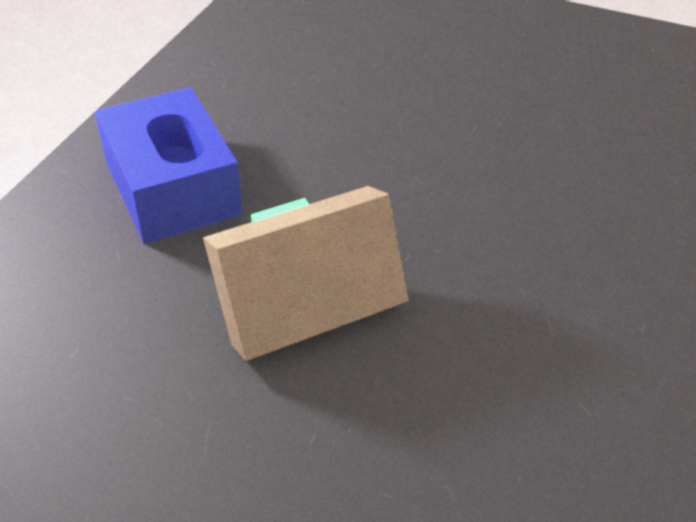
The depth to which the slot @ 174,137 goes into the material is 4.2 cm.
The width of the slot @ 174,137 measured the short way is 4.6 cm.
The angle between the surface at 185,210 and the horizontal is 90°.
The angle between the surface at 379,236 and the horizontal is 62°.
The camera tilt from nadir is 45°.
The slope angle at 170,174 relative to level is 1°.
